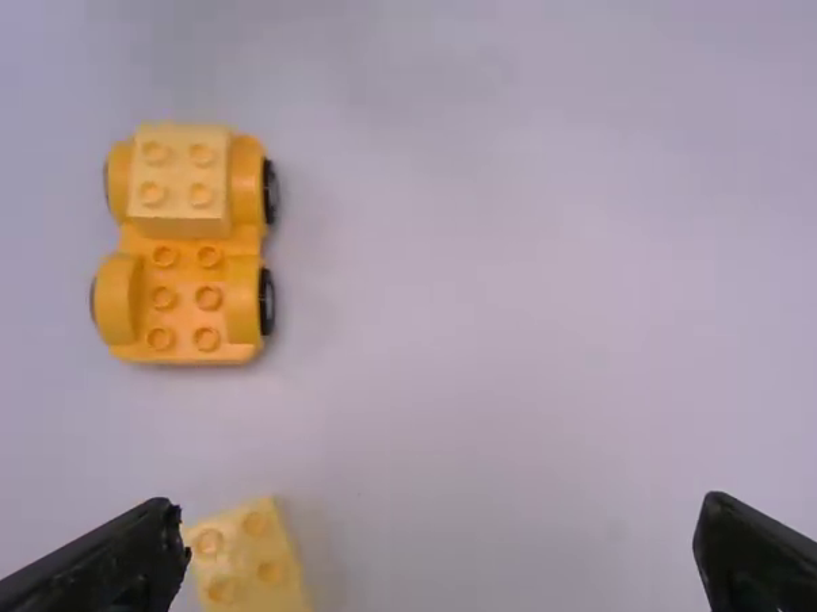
Prompt: Which direction, right or left, do you sweep the pale yellow block located at (x=180, y=183) to get it farther from the gripper, as the camera sees it?
Response: left

Prompt: Is the statement 'the loose block located at (x=251, y=570) is to the right of the gripper, as the camera sees it' false or true?
Response: false

Prompt: If a horizontal line sweeps down the photo from its top edge, which would it touch first, the pale yellow block located at (x=180, y=183) or the loose block located at (x=251, y=570)?
Response: the pale yellow block

Prompt: To slide the loose block located at (x=251, y=570) away from the centre of the photo, which side of it should you push on, right or left?
Response: right

